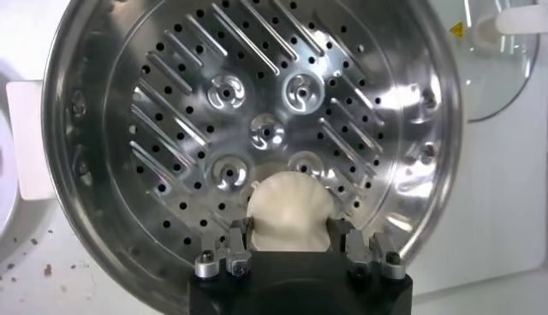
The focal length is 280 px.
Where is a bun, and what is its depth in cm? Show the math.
Location: (288, 211)
Edges: (247, 211), (333, 211)
Span in the image = 333 - 247 = 86 px
Physical span ~ 7.3 cm
Distance = focal length * physical span / span in the image = 280 * 7.3 / 86 = 23.8 cm
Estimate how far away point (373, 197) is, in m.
0.29
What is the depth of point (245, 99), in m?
0.26
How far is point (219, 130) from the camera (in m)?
0.26
